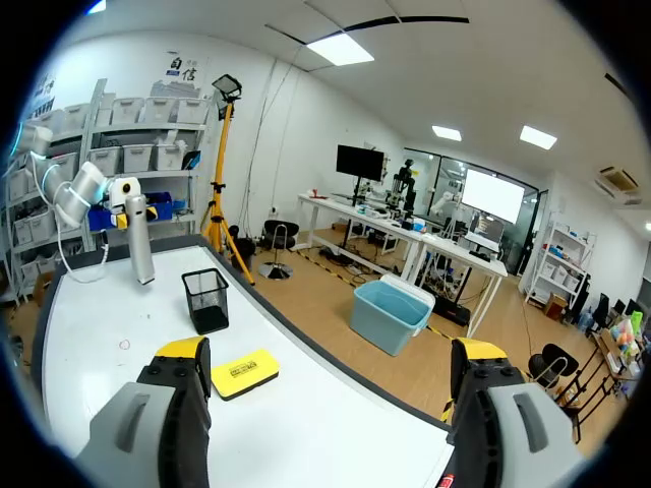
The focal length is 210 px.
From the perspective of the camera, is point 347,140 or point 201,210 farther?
point 347,140

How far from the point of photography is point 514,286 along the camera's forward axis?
10.233ft

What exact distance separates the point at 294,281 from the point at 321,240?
893mm

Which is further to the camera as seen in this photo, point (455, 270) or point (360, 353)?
point (455, 270)

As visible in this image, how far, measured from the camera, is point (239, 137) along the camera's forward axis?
7.073ft

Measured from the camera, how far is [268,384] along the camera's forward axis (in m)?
0.278

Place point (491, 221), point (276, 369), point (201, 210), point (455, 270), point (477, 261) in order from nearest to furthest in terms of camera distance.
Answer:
1. point (276, 369)
2. point (477, 261)
3. point (491, 221)
4. point (201, 210)
5. point (455, 270)

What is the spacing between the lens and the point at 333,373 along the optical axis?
0.327 metres

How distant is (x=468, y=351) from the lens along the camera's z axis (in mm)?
70

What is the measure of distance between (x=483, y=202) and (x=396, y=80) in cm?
217.2

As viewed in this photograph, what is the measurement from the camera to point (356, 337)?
1.512 meters

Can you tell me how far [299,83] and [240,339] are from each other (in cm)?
329.3

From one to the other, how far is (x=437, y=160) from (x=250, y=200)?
486.1 cm

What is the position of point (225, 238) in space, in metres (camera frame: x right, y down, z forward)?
(-1.173, -0.117, 2.178)

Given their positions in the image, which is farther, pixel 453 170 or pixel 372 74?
pixel 453 170

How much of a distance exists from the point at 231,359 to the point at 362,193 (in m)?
3.418

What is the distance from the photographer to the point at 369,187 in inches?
137.51

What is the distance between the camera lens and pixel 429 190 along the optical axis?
16.591 ft

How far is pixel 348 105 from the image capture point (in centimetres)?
327.4

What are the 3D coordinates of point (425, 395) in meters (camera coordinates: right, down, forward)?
(0.598, 0.928, 1.022)

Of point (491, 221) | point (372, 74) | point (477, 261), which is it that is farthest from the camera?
point (372, 74)

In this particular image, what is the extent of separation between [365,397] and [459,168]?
233.82 inches

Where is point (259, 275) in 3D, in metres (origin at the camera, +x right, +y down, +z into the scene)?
(-0.724, 0.265, 2.094)
